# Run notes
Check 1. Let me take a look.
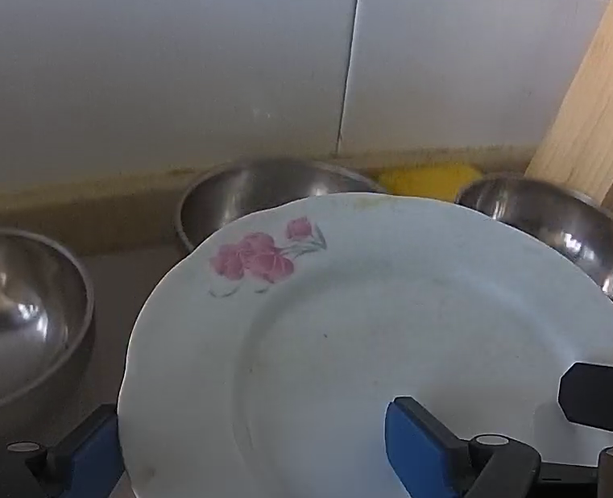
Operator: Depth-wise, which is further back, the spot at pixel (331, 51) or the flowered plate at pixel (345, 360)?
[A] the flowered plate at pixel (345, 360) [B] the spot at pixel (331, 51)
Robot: [B]
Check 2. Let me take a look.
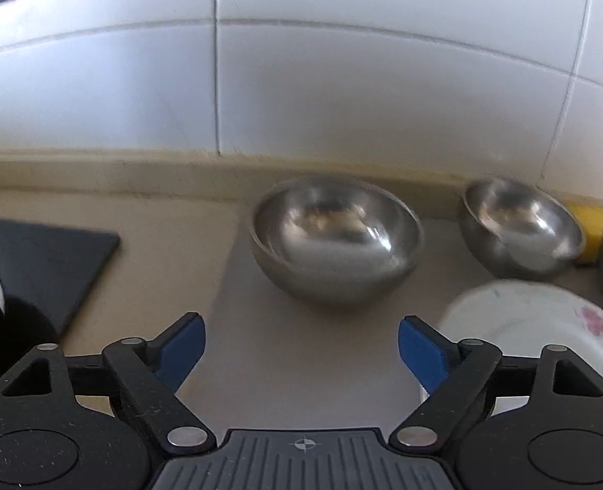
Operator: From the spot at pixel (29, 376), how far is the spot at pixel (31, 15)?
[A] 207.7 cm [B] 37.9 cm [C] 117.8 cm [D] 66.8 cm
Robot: [B]
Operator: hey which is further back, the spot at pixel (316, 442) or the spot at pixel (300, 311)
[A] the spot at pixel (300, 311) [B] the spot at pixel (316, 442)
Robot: [A]
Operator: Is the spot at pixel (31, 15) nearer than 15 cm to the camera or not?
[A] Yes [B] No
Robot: [B]
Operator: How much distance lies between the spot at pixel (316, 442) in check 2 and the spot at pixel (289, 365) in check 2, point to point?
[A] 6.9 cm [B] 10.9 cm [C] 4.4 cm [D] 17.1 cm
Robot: [D]
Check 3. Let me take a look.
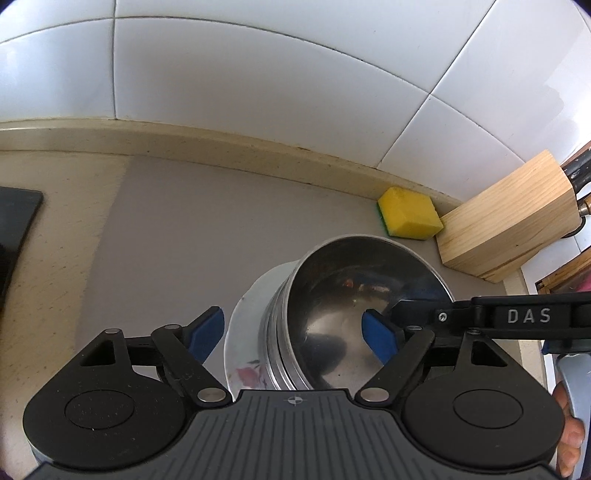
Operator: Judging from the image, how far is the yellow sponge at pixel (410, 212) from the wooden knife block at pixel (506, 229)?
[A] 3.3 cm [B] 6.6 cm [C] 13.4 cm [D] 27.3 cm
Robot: [C]
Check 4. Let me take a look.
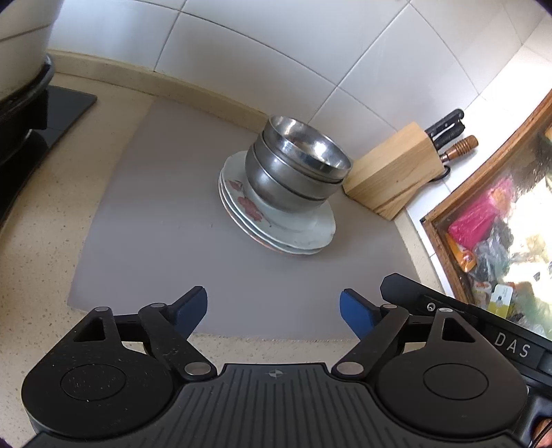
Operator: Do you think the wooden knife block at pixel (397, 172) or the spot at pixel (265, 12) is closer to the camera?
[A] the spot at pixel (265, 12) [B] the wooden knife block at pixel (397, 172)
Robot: [A]
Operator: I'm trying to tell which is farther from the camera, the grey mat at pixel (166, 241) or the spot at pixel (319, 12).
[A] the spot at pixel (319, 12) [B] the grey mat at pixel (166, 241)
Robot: [A]
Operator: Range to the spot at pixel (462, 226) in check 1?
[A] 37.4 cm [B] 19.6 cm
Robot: [B]
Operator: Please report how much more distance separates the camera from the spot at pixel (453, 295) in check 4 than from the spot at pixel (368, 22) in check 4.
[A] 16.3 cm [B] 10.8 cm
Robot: [B]
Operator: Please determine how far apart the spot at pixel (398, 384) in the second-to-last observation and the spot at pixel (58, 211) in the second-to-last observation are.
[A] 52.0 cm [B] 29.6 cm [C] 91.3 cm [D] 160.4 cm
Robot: [B]
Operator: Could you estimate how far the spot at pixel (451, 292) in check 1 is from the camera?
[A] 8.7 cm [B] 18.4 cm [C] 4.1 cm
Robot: [B]
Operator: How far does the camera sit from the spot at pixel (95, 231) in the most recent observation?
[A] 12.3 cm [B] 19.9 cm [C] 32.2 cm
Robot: [B]
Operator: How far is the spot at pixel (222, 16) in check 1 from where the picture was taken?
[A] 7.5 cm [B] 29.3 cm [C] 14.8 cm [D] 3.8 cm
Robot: [B]
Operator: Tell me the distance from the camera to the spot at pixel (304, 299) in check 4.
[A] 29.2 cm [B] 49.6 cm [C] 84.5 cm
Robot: [A]
